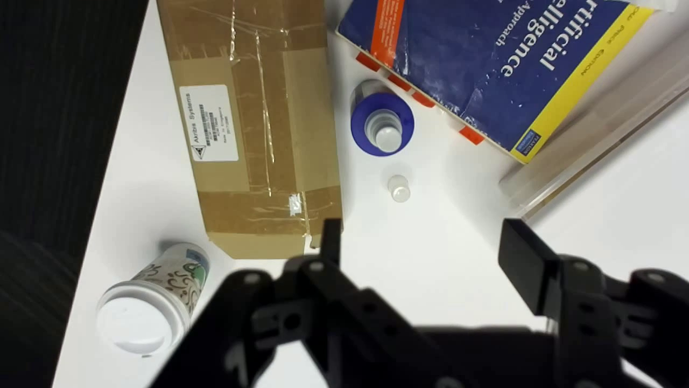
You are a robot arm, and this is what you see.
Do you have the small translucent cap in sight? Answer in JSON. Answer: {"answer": true}
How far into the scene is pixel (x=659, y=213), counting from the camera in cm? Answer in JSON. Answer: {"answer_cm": 35.9}
